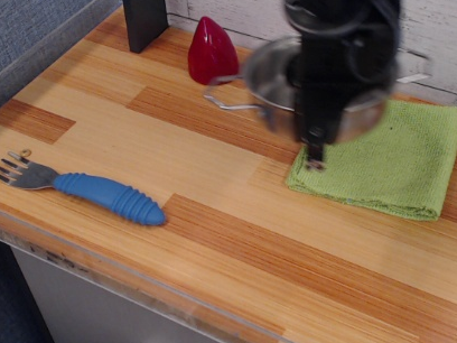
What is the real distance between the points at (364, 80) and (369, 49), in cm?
2.4
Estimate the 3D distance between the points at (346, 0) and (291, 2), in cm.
2.7
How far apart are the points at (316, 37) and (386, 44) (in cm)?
3.3
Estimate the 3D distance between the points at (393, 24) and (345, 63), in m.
0.033
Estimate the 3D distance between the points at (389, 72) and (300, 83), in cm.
4.5
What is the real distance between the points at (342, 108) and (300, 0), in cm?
5.8
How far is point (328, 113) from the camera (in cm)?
33.9
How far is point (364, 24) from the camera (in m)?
0.310
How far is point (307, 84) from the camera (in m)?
0.348
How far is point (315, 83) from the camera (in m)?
0.348
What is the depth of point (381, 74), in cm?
34.1
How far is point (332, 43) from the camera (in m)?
0.323
